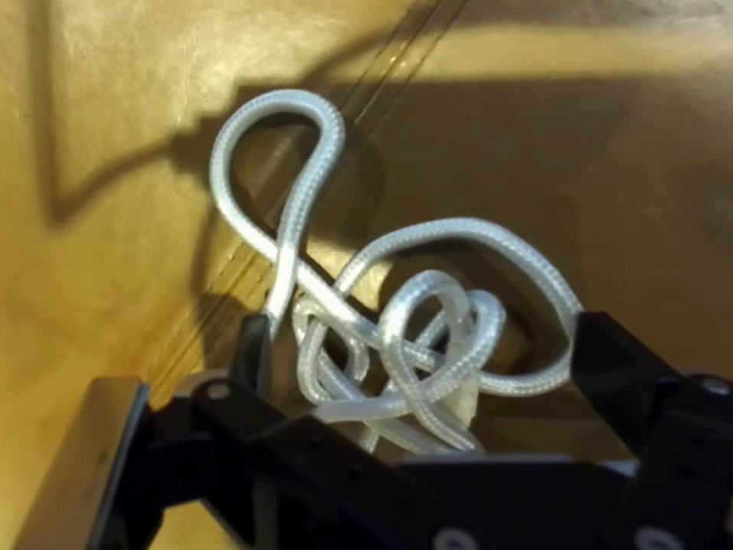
depth at the spot at [602, 108]: 166 mm
estimated depth of the spot at [29, 68]: 168 mm
the spot at [670, 294] camera range: 171 mm
the spot at [170, 375] z-depth: 185 mm
the spot at [160, 384] → the spot at [602, 108] length: 163 mm
the spot at [30, 265] ↔ the spot at [29, 68] distance: 63 mm
the spot at [160, 384] camera depth: 186 mm
the spot at [383, 59] z distance from camera: 166 mm
